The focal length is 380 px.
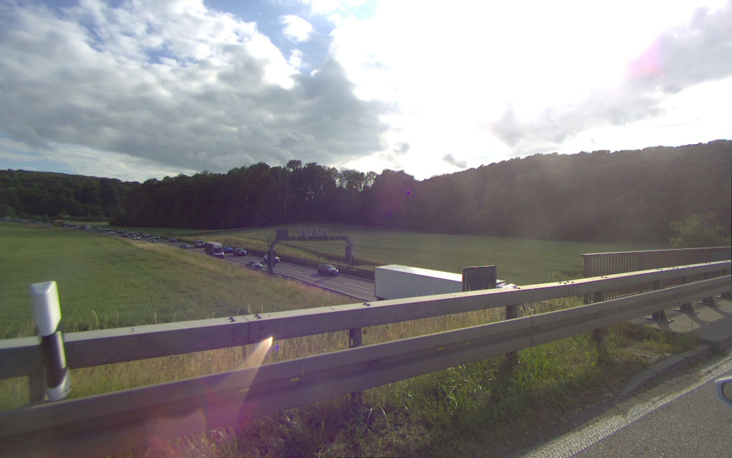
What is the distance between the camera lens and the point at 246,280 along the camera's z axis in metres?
39.8

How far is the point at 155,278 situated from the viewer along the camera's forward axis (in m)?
39.8

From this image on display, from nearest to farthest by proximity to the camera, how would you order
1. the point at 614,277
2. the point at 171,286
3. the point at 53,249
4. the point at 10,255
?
the point at 614,277
the point at 171,286
the point at 10,255
the point at 53,249

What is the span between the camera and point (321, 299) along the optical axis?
97.8ft

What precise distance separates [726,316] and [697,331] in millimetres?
1310

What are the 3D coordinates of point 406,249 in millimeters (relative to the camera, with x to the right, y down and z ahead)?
(7862, 3587, 77566)

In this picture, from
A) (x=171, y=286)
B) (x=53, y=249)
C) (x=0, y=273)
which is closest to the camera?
(x=171, y=286)

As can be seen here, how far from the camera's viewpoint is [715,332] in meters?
5.32

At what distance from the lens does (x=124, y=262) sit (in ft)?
173

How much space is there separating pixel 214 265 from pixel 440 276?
31.5 metres

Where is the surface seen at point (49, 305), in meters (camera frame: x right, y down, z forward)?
(-22.18, 4.92, 26.05)

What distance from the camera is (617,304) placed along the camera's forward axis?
4.88 meters

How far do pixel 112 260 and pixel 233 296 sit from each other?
37.0 meters

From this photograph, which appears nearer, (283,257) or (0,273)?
(0,273)

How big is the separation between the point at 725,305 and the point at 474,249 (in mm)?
71608

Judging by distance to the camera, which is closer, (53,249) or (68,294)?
(68,294)

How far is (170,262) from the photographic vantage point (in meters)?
53.5

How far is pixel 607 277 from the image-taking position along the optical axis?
5.25 meters

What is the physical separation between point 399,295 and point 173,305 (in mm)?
18904

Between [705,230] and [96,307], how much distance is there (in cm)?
5248

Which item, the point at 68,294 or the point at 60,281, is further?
the point at 60,281

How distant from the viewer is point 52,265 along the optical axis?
4797 centimetres

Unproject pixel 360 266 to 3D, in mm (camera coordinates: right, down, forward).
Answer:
(-1209, 5101, 56867)
